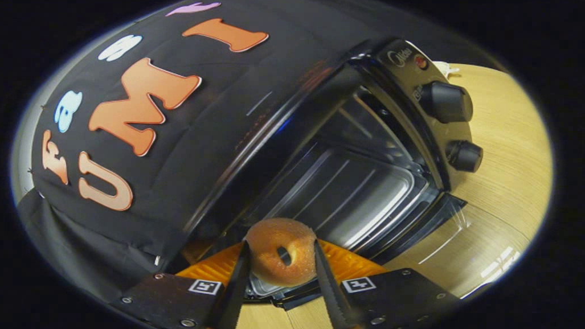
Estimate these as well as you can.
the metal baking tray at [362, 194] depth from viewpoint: 0.168 m
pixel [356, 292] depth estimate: 0.059 m
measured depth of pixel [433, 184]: 0.119 m
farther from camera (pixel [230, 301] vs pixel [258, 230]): Pixel [258, 230]
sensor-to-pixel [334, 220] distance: 0.178 m
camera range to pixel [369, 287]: 0.062 m
